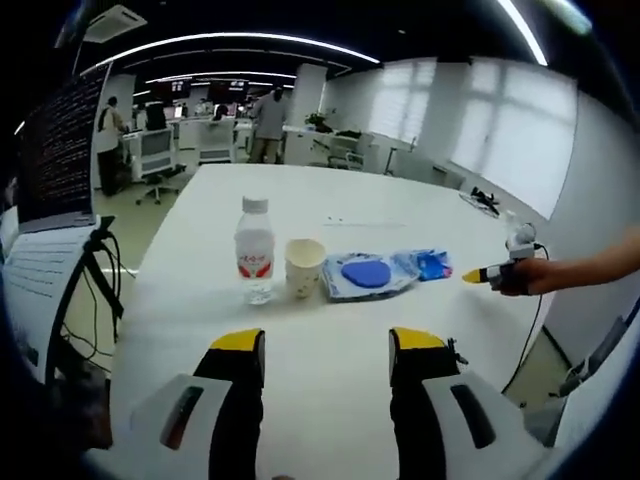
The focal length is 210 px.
Judging by the image, how wide do you think the paper cup at column 303, row 266 is, in inches? Answer in JSON.

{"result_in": 2}

How long is the paper cup at column 303, row 266 from one end to the other, in inches? Answer in JSON.

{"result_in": 4}

How far from the camera would you say the blue-lidded wipes pack at column 366, row 275 is, in inches? Answer in JSON.

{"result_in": 17}

What depth does the camera see the white table at column 330, row 399 at, in inches? Answer in JSON.

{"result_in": 9}

I'd like the distance from the camera to the paper cup at column 303, row 266. Report lengths in inches. Answer in JSON.

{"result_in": 12}

